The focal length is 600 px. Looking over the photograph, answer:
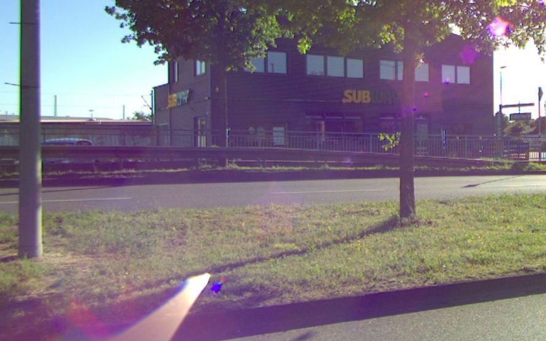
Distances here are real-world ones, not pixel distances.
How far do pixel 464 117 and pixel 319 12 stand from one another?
28.8 metres

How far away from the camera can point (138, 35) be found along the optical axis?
17.4m

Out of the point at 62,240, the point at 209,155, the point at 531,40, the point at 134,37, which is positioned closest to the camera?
the point at 62,240

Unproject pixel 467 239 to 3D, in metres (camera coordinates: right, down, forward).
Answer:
(2.33, 0.81, 7.02)

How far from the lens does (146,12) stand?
16.1 m

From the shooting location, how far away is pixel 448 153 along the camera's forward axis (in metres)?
23.8

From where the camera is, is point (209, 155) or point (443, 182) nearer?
point (443, 182)

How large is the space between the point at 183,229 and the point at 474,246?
150 inches

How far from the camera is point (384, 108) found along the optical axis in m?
32.7

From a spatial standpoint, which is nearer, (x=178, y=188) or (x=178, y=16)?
(x=178, y=188)

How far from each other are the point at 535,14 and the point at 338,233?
14.0 ft

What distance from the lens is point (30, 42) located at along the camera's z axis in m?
6.56

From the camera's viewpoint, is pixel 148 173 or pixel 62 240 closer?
pixel 62 240

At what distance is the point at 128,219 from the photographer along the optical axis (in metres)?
8.67

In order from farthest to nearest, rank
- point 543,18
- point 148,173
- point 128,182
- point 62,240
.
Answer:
point 148,173
point 128,182
point 543,18
point 62,240

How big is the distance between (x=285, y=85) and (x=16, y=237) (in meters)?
23.9

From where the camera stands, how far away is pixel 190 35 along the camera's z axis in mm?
17873

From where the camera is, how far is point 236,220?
8.70 metres

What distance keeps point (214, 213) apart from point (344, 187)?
5764 millimetres

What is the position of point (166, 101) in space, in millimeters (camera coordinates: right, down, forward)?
(-5753, -3690, 34734)

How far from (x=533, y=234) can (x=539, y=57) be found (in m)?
3.05

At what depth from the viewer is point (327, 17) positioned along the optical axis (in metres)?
8.04

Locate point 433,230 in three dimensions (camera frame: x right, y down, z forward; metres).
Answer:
(2.13, 0.78, 7.85)
